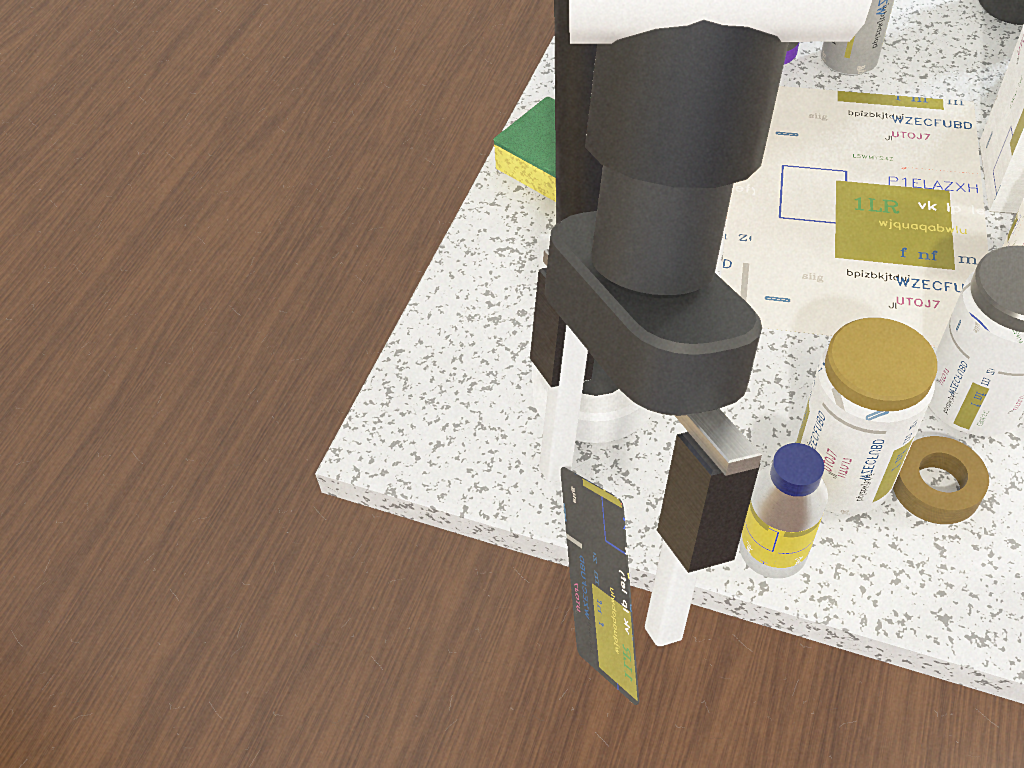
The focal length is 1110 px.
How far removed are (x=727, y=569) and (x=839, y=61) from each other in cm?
53.6

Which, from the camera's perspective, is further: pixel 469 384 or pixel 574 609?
pixel 469 384

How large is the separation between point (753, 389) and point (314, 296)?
1028mm

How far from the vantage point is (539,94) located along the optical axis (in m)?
1.039

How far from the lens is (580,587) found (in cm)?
46.5

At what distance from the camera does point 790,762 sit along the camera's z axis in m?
1.255

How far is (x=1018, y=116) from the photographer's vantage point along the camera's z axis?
866 millimetres

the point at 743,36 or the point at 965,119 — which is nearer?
the point at 743,36

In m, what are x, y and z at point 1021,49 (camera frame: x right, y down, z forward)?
(0.403, -0.265, 0.875)

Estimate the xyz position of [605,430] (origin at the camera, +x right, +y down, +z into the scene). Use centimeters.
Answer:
(6.6, 3.3, 78.3)

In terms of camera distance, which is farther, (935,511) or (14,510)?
(14,510)

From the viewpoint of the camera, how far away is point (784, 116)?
1.004 metres

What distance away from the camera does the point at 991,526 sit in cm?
74.5

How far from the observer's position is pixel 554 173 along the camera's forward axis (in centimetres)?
92.3

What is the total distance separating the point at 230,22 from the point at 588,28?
6.717ft

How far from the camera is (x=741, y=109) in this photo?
0.305 m

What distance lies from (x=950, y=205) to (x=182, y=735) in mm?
1017
